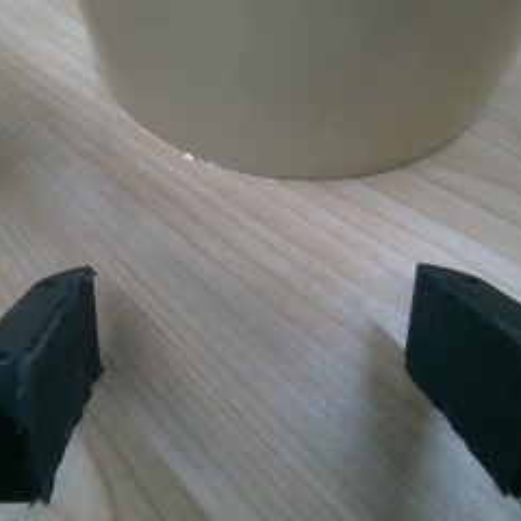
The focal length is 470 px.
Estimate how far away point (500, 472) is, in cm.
6.6
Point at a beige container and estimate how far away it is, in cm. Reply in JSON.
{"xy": [309, 90], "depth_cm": 10.5}
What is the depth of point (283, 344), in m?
0.107
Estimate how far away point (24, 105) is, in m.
0.147
